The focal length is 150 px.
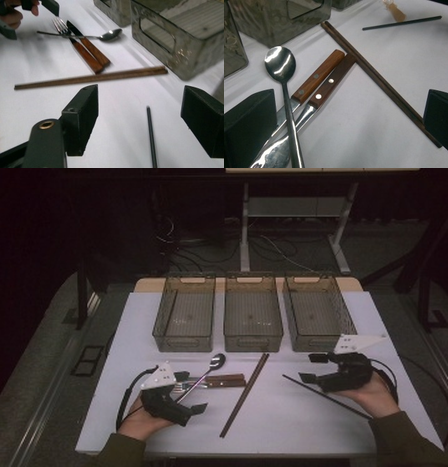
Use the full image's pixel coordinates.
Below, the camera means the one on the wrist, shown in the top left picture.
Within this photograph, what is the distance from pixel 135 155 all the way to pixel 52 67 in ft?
0.69

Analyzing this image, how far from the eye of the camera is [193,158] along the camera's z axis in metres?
0.16

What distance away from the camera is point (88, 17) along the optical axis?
1.246 feet

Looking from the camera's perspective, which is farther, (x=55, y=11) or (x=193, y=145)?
(x=55, y=11)

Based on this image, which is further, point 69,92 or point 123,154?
point 69,92

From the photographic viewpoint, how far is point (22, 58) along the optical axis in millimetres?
317

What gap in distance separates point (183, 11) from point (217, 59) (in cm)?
16.9

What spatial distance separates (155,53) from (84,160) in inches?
7.52

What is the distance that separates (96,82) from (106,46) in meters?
0.09

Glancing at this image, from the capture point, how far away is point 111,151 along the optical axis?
179 mm

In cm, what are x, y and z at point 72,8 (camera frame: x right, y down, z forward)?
(-10.6, -20.3, 41.9)

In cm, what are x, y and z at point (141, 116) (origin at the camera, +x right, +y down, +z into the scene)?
(4.0, 4.3, 19.8)

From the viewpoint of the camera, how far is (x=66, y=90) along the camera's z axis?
0.25m

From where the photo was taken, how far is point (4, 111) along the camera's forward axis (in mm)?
243

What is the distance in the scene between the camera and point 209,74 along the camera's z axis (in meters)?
0.22

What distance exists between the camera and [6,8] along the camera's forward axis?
304 millimetres

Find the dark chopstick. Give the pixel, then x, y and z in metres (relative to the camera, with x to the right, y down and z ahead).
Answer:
(151, 138), at (0.047, 0.065, 0.178)

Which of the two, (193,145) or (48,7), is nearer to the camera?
(193,145)
